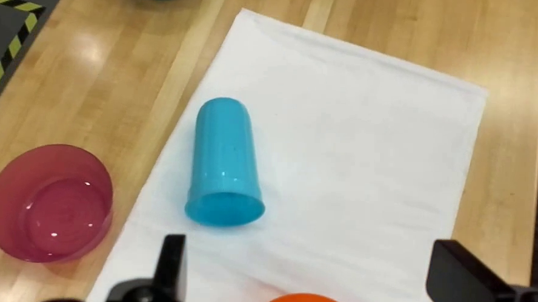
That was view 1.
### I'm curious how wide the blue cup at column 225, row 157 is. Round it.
About 6 cm

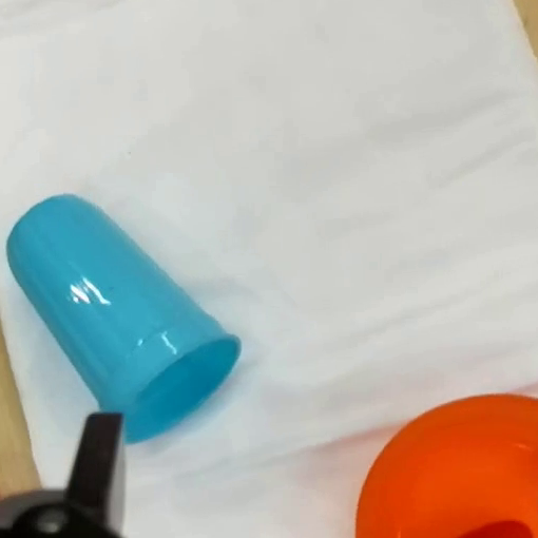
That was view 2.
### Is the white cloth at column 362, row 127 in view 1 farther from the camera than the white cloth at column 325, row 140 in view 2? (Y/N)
Y

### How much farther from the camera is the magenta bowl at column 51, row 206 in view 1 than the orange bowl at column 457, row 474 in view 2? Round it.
14 cm

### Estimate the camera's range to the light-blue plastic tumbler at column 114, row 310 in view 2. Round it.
About 36 cm

